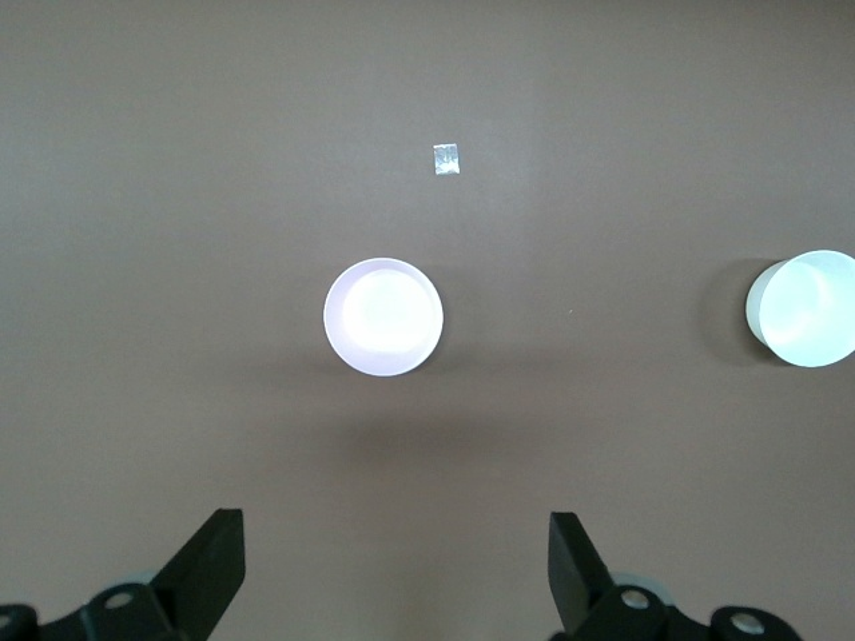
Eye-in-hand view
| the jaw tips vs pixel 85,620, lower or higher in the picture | higher |
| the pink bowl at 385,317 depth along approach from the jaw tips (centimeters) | 40.3 |
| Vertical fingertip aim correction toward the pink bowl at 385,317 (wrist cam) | up |
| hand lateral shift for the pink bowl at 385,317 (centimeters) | 4.1 left |
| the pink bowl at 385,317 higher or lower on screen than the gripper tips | higher |
